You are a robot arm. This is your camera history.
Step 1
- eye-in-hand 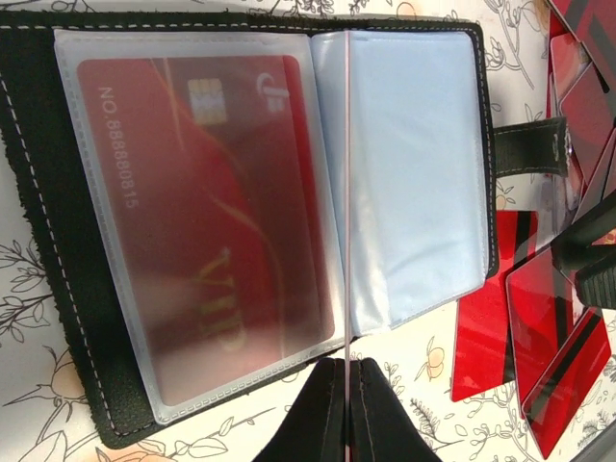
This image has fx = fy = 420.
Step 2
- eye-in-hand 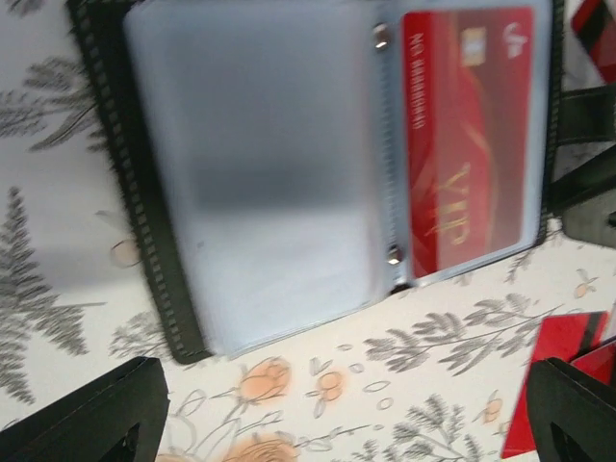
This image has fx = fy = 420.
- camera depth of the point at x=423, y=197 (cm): 14
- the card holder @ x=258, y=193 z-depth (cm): 12
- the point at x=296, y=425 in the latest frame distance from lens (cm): 16
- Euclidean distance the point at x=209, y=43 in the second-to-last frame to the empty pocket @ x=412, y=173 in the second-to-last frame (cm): 7
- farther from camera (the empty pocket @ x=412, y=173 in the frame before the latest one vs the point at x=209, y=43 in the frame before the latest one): empty pocket @ x=412, y=173 in the frame before the latest one
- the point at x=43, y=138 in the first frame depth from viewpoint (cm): 9
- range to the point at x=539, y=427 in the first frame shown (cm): 22
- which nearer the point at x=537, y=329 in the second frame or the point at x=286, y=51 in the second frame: point at x=286, y=51 in the second frame
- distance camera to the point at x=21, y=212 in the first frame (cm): 10
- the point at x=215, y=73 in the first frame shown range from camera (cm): 11
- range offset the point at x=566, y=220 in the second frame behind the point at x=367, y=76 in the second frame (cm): 3
